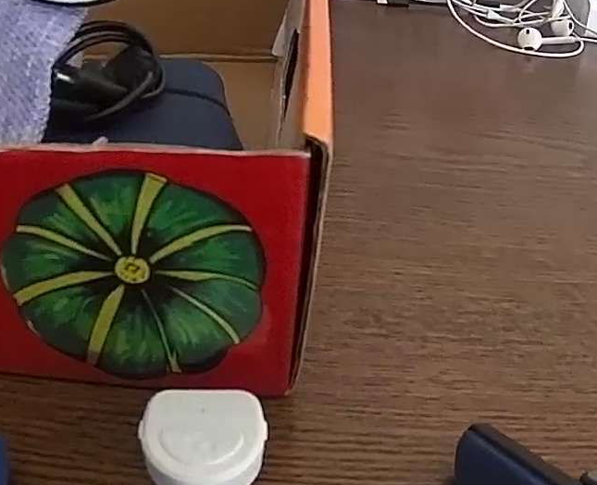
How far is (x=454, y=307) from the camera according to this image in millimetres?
203

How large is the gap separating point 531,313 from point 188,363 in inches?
4.23

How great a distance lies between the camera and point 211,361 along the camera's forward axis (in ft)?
0.521

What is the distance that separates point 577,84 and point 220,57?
200 mm

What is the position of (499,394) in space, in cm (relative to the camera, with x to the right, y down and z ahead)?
(5.4, 4.0, 17.5)

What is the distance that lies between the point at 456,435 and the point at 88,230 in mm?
101

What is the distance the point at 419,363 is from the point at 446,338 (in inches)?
0.53

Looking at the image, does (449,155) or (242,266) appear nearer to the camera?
(242,266)

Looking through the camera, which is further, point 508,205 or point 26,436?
point 508,205

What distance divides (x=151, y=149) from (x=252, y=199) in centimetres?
2.1

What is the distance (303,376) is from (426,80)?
21.3 cm

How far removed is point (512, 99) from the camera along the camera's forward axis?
33.4 centimetres

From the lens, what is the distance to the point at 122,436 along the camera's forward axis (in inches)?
6.14

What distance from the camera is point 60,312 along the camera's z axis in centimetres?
15.0

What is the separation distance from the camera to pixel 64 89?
0.176m

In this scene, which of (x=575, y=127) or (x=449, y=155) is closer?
(x=449, y=155)

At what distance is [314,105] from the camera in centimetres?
14.1

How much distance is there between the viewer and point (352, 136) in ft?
0.944

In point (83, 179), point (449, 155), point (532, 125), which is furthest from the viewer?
point (532, 125)

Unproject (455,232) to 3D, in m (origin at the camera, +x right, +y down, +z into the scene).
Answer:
(0.055, -0.004, 0.235)

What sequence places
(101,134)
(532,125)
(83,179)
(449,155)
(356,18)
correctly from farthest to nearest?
1. (356,18)
2. (532,125)
3. (449,155)
4. (101,134)
5. (83,179)

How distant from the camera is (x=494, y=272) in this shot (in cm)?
21.8

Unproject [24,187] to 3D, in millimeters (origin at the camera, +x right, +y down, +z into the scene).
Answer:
(-54, -11, 129)
